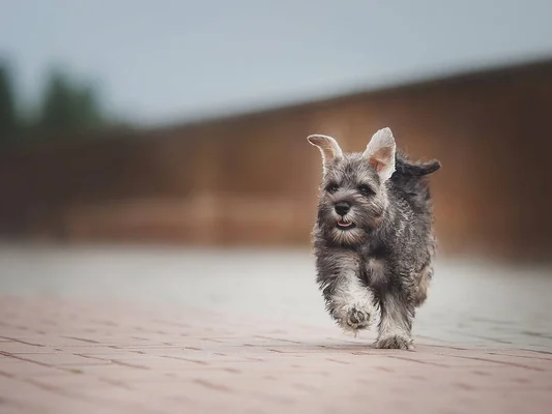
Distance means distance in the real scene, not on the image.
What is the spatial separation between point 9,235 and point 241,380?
36.7m

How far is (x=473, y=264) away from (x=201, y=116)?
41.2 ft

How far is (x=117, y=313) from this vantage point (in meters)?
9.33

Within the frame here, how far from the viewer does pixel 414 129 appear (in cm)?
2235

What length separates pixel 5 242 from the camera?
117 feet

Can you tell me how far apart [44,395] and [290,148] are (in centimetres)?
2232

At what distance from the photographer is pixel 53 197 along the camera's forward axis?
38.0 metres

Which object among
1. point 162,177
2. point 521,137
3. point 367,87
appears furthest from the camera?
point 162,177

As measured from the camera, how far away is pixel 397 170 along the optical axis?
7.13 meters

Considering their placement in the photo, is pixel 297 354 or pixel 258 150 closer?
pixel 297 354

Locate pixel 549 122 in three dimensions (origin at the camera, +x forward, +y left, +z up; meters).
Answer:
(19.39, -4.05, 1.25)

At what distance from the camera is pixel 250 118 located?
2830cm

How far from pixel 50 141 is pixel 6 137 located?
63.3 feet

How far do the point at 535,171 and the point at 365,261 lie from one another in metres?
13.6

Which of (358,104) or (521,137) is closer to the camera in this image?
(521,137)

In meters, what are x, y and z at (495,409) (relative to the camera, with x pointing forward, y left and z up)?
(4.28, -0.72, -0.66)

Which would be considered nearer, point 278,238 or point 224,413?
point 224,413

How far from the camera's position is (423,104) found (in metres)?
22.2

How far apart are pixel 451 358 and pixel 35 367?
1.90m

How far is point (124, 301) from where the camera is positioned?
427 inches

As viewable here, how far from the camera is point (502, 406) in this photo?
436cm

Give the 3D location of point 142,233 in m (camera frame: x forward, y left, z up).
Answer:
(32.98, 3.36, -0.66)

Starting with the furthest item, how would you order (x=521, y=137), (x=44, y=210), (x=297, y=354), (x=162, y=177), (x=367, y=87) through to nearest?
(x=44, y=210) > (x=162, y=177) > (x=367, y=87) > (x=521, y=137) > (x=297, y=354)
